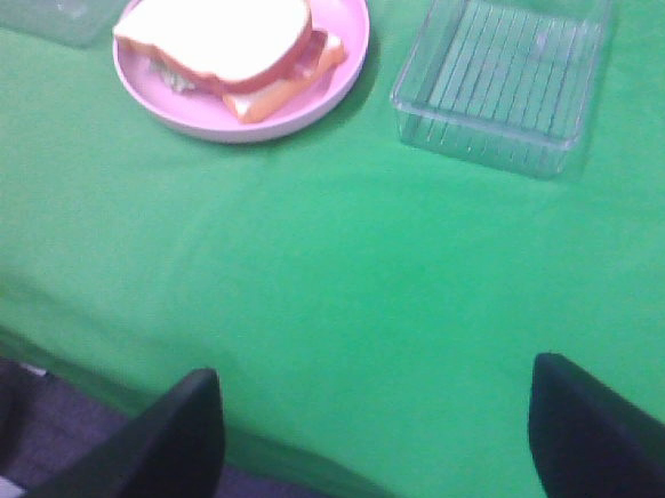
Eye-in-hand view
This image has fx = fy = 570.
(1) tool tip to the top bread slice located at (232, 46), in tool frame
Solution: Left by 9.7cm, up by 6.3cm, forward by 37.9cm.
